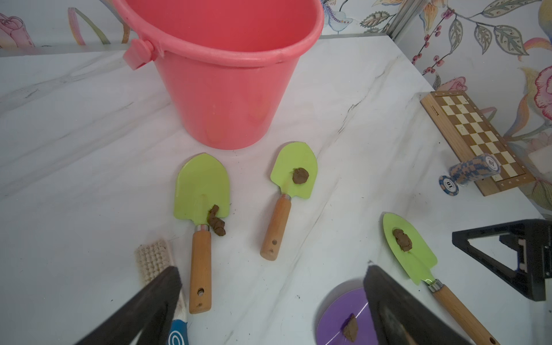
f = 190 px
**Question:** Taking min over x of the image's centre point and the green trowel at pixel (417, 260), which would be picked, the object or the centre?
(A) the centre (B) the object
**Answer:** (A) the centre

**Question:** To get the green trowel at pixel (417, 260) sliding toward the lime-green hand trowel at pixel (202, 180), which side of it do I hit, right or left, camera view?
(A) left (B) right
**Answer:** (B) right

